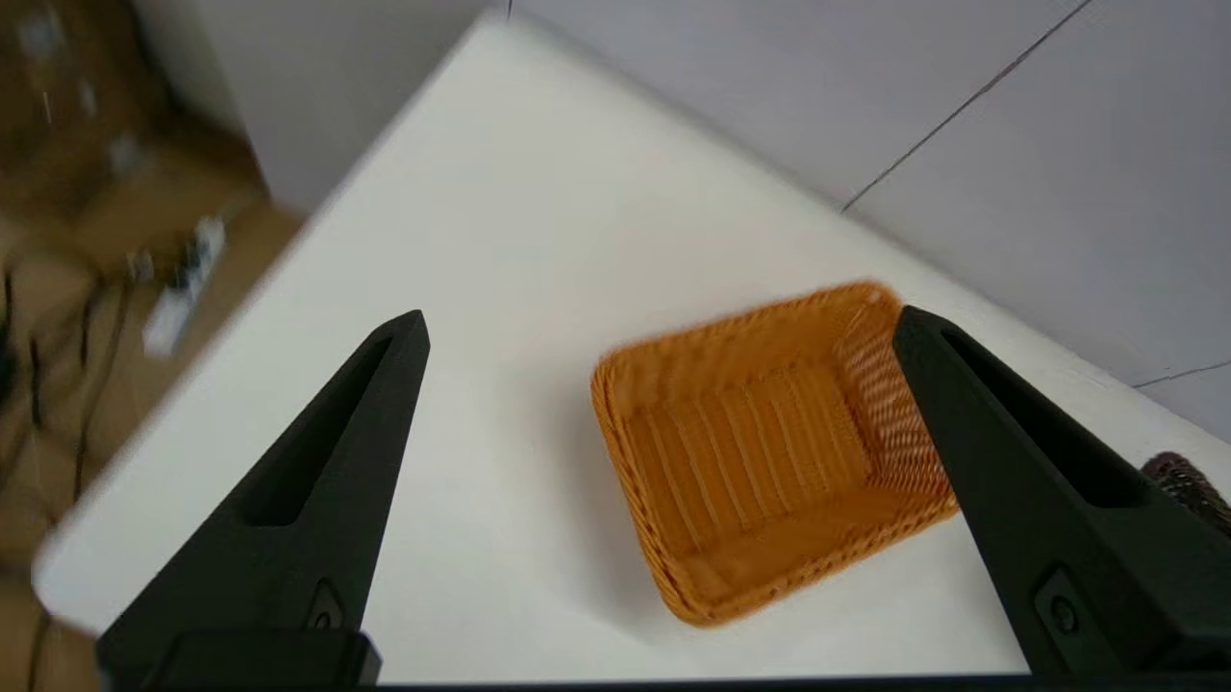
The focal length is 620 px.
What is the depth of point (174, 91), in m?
1.152
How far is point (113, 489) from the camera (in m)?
0.386
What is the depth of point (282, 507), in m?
0.080
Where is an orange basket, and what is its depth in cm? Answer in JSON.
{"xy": [771, 448], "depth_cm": 53.5}
